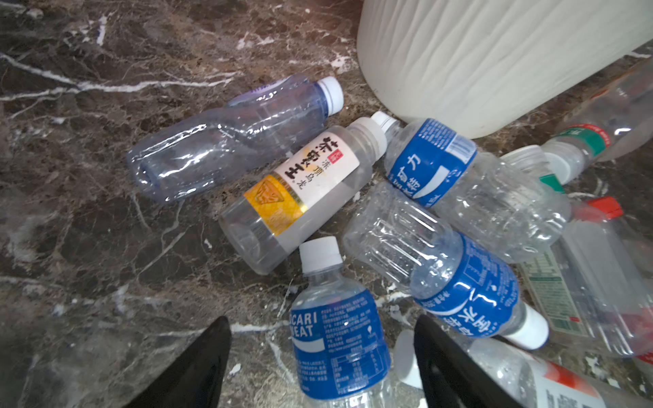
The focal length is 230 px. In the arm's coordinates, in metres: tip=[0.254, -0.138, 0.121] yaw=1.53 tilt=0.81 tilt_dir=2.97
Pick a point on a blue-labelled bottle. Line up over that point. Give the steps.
Blue-labelled bottle: pixel (339, 335)
Where the gripper would land: (305, 312)
Offset right in the image ≈ 0.019 m
Offset up in the image ≈ -0.011 m
Image right, in the arm's axes = (cos(yaw), sin(yaw)) = (cos(1.53), sin(1.53)) = (0.041, 0.999)
Image up, in the arm's axes = (-sin(yaw), cos(yaw)) = (-0.999, 0.041)
Move = offset right × image right + offset up × image up = 0.019 × (0.041, 0.999) + (-0.011) × (-0.999, 0.041) = (0.012, 0.019) m
New position = tip + move = (0.254, -0.138) + (0.012, 0.019) = (0.266, -0.119) m
Length of the move = √(0.012² + 0.019²) = 0.022 m
Lined up before the move (within 0.02 m)? 0.022 ≥ 0.02, so no
